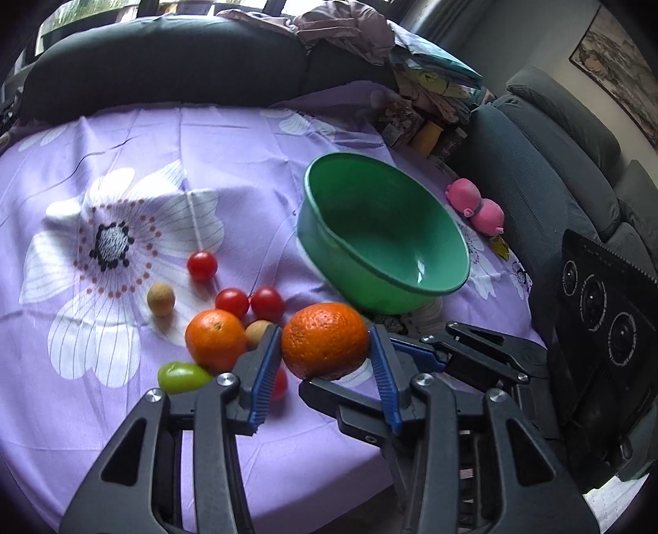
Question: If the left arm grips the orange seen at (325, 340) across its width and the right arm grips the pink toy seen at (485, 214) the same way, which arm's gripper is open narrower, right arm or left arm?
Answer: left arm

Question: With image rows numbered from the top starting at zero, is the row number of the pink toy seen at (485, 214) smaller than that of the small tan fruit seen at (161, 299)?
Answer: yes

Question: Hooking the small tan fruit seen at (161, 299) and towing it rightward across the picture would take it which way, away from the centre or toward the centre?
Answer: toward the centre

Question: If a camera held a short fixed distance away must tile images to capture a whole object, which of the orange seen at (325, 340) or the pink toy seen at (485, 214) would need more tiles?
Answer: the pink toy

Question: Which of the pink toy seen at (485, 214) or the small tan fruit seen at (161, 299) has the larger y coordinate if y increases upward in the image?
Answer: the pink toy

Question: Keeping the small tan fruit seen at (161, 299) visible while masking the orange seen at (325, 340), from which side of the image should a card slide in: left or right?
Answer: right

